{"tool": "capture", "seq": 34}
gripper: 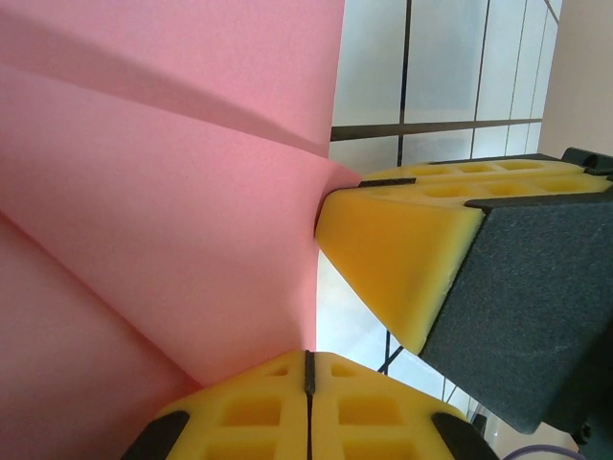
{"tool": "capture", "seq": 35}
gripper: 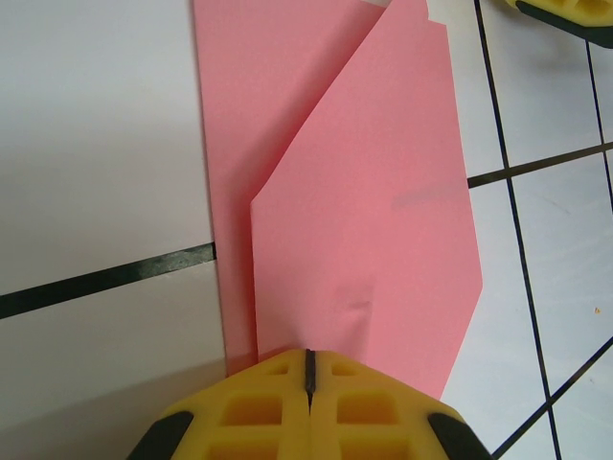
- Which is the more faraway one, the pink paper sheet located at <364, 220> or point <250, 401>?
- The pink paper sheet located at <364, 220>.
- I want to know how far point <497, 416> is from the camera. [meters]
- 0.141 metres.
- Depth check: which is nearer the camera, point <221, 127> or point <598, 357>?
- Point <221, 127>.
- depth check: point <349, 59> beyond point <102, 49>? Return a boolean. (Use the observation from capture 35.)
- True
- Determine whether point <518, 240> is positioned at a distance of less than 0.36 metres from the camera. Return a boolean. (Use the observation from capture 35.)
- True
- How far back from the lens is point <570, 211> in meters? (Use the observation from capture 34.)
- 0.068 metres.
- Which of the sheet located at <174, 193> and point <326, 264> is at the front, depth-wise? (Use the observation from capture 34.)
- The sheet located at <174, 193>.
